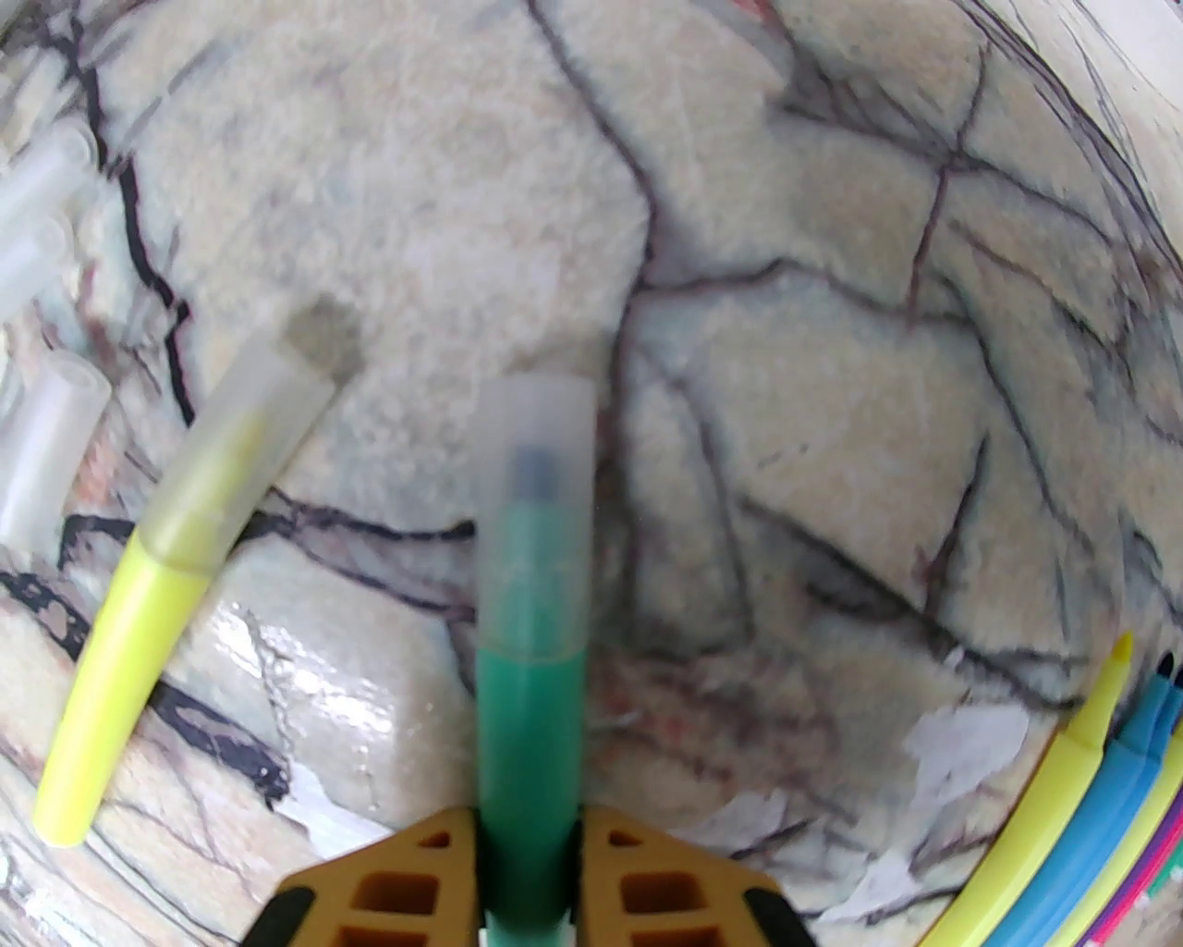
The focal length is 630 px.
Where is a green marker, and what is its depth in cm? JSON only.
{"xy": [530, 664], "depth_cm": 7.6}
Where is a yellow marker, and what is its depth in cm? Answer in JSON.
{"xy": [112, 684], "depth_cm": 8.1}
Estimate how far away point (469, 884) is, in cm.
6.3
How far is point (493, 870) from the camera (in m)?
0.079
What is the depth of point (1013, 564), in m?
0.085
